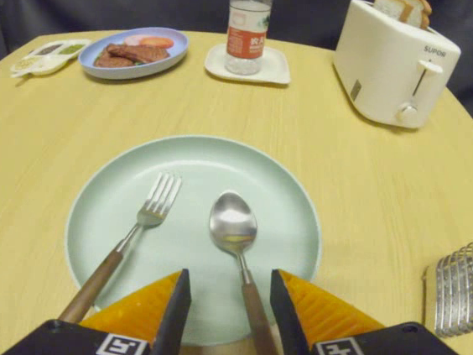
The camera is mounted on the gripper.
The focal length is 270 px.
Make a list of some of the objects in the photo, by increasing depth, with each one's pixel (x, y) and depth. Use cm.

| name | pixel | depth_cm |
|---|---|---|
| light green plate | [288, 238] | 21.1 |
| metal fork | [162, 195] | 23.5 |
| white toaster | [394, 72] | 28.8 |
| brown meat | [142, 54] | 40.6 |
| blue oval plate | [86, 58] | 40.9 |
| white square dish | [274, 65] | 45.0 |

